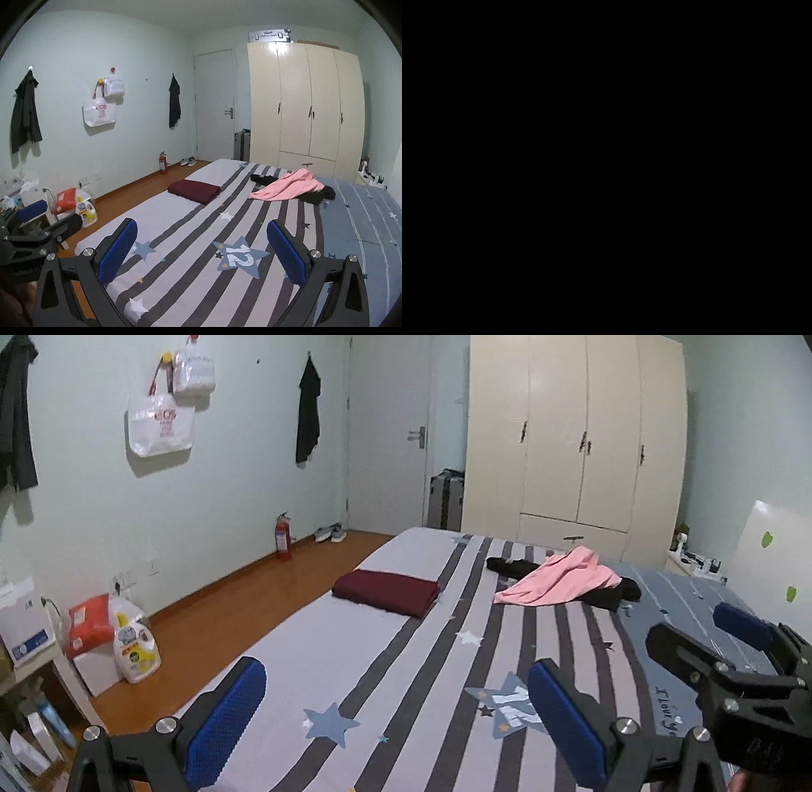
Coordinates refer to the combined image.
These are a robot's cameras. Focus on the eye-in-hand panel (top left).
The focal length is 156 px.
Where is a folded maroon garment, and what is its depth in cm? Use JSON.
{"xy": [193, 191], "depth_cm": 92.0}
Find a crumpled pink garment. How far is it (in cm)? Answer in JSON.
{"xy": [288, 189], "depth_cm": 85.4}
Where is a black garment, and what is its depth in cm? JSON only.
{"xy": [318, 196], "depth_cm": 74.8}
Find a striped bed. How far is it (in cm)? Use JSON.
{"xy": [191, 277], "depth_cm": 44.3}
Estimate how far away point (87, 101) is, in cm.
124.3
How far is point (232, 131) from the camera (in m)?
2.608
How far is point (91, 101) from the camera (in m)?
1.284
